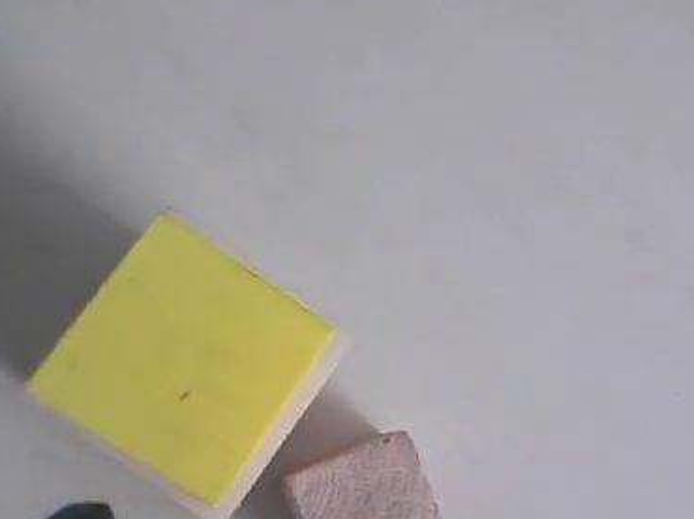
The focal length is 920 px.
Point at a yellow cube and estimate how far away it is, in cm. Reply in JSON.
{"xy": [192, 364], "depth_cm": 25.3}
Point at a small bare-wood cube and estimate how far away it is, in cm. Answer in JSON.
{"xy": [366, 512], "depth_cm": 34.5}
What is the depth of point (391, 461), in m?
0.350
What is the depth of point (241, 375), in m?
0.256
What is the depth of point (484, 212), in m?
0.430
